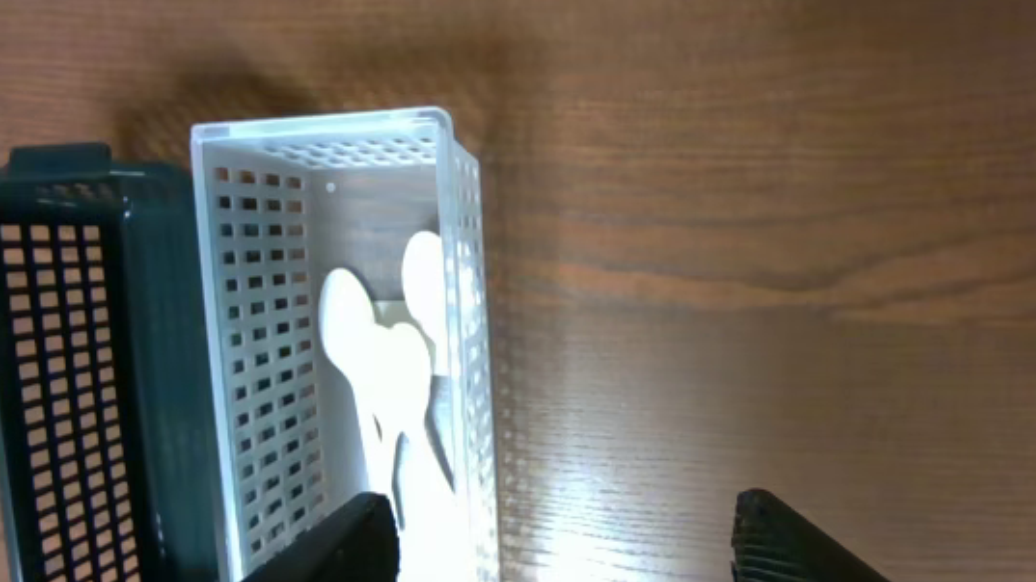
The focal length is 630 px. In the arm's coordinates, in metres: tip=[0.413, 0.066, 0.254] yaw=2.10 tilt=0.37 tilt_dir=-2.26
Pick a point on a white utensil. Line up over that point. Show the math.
White utensil: at (425, 247)
Going straight down, the gripper lands at: (618, 334)
Offset right in the picture ≈ -0.108 m
Offset up in the picture ≈ 0.048 m
Picture right, in the arm's axes = (cos(yaw), sin(yaw)) = (cos(2.10), sin(2.10)) = (-0.505, 0.863)
Picture up, in the arm's axes = (-sin(yaw), cos(yaw)) = (-0.863, -0.505)
Move = offset right × picture right + offset up × picture up = -0.108 × (-0.505, 0.863) + 0.048 × (-0.863, -0.505) = (0.013, -0.117) m
Target = tip + move = (0.413, 0.066) + (0.013, -0.117) = (0.426, -0.051) m
Length of the move = √(0.013² + (-0.117)²) = 0.118 m
Already lined up (within 0.02 m)? 0.118 ≥ 0.02, so no
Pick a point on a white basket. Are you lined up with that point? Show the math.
White basket: at (321, 187)
Going straight down, the gripper lands at: (618, 334)
Offset right in the picture ≈ -0.174 m
Offset up in the picture ≈ 0.083 m
Picture right, in the arm's axes = (cos(yaw), sin(yaw)) = (cos(2.10), sin(2.10)) = (-0.505, 0.863)
Picture up, in the arm's axes = (-sin(yaw), cos(yaw)) = (-0.863, -0.505)
Move = offset right × picture right + offset up × picture up = -0.174 × (-0.505, 0.863) + 0.083 × (-0.863, -0.505) = (0.016, -0.192) m
Target = tip + move = (0.413, 0.066) + (0.016, -0.192) = (0.429, -0.126) m
Length of the move = √(0.016² + (-0.192)²) = 0.193 m
Lined up (within 0.02 m)? 0.193 ≥ 0.02, so no
